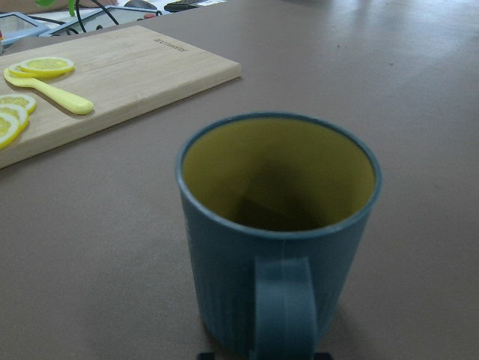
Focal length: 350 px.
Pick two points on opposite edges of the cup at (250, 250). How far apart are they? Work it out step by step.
Physical size ≈ 11.6 cm
Endpoints: (217, 339), (300, 116)
Apparent size = √((300 − 217)² + (339 − 116)²) = 238 px
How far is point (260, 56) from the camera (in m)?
0.510
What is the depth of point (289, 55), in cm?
51.4
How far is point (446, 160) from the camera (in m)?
0.311
